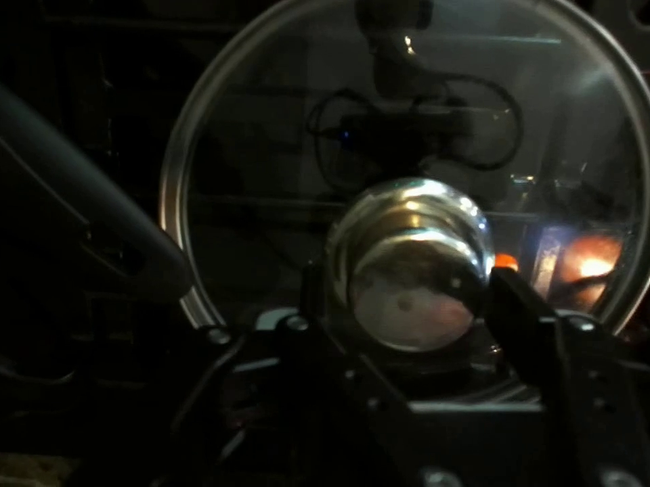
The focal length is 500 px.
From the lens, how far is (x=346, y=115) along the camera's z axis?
0.21 metres

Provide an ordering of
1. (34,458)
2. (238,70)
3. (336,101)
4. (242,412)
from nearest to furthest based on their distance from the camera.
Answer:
(242,412)
(238,70)
(336,101)
(34,458)

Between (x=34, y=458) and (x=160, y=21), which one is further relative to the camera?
(x=34, y=458)

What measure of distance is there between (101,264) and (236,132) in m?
0.08

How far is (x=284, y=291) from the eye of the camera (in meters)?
0.24

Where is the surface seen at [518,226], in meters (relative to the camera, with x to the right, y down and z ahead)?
(0.089, -0.008, 0.231)

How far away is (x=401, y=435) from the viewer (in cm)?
7.8

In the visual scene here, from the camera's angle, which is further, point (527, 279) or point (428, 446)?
point (527, 279)

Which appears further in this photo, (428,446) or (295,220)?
(295,220)

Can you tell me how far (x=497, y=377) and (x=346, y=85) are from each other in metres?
0.17

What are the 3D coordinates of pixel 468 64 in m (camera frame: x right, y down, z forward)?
(0.056, -0.070, 0.197)

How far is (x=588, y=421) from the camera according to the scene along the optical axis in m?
0.08

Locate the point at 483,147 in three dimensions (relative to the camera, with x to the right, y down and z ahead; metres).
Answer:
(0.069, -0.042, 0.220)

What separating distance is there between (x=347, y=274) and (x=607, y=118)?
5.26 inches

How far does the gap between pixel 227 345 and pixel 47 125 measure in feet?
0.29

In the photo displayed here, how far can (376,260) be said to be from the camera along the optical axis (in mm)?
153

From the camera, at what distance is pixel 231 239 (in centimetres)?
23.0

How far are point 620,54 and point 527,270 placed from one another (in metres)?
0.11

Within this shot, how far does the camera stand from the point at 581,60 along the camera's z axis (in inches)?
6.97

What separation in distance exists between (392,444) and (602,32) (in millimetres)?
153

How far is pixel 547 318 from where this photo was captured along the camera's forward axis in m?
0.13

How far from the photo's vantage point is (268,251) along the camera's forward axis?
0.23 metres

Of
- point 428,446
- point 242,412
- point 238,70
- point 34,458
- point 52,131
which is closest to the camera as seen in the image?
point 428,446
